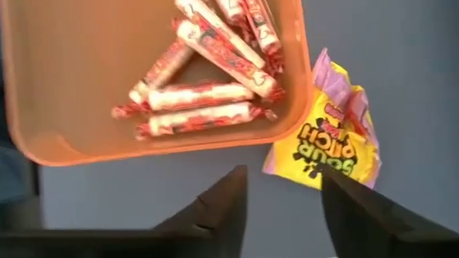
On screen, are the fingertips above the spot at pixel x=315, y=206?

yes

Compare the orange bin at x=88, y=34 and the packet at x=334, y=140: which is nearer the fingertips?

packet

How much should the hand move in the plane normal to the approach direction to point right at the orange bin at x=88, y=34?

left by 11.4 cm, up by 5.4 cm

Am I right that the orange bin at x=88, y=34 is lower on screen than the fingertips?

no

